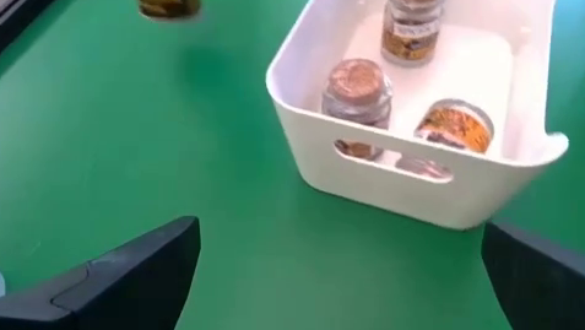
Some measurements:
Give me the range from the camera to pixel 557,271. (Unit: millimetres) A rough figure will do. 75
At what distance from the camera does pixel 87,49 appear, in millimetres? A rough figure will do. 353
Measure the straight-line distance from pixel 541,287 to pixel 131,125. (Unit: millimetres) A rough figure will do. 283
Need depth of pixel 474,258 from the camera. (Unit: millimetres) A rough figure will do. 221
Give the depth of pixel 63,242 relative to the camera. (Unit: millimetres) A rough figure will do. 249
